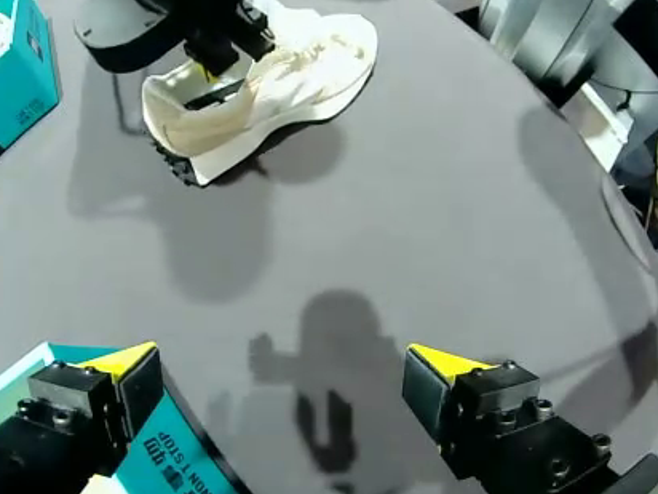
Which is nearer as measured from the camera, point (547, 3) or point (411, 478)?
point (411, 478)

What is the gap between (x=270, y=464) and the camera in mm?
261

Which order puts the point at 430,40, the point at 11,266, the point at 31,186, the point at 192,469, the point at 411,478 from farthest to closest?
the point at 430,40
the point at 31,186
the point at 11,266
the point at 411,478
the point at 192,469

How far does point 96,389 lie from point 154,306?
0.863ft

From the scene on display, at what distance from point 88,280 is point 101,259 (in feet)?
0.09

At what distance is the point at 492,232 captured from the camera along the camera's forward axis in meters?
0.33

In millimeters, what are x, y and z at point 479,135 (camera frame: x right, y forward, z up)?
(187, 368, 133)

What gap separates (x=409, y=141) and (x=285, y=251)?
18.4 centimetres

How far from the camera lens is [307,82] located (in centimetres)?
30.6

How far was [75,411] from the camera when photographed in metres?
0.05

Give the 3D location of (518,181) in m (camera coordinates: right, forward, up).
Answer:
(0.227, 0.353, 0.074)

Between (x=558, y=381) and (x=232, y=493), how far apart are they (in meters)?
0.35

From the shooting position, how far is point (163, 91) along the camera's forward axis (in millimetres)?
247

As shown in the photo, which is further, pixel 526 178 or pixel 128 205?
pixel 526 178

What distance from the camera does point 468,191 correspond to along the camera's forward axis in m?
0.34

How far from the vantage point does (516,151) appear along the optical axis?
36.5cm

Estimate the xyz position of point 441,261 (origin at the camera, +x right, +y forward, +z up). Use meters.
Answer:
(0.112, 0.322, -0.015)

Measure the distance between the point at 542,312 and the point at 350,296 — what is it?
0.709 ft

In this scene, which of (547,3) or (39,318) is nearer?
(39,318)

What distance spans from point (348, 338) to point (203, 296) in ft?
0.46

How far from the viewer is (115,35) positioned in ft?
0.42

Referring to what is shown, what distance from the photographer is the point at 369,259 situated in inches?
12.57

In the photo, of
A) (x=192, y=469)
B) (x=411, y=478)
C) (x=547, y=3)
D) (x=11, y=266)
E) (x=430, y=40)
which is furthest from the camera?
(x=547, y=3)
